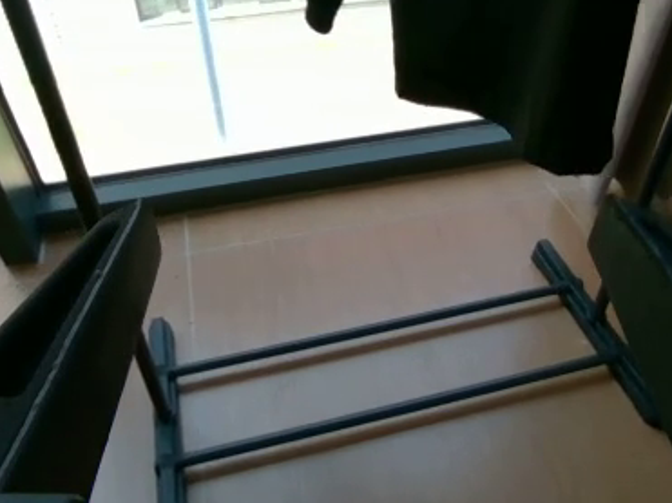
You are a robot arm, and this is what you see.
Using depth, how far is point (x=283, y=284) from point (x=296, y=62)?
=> Around 54.5 cm, point to point.
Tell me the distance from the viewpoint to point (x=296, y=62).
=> Looks like 136.2 cm.
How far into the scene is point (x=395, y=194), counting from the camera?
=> Depth: 139.9 cm.
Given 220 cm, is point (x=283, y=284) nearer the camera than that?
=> yes
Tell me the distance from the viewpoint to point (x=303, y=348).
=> About 101.9 cm.
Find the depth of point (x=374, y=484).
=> The camera is 83.2 cm from point (x=374, y=484).
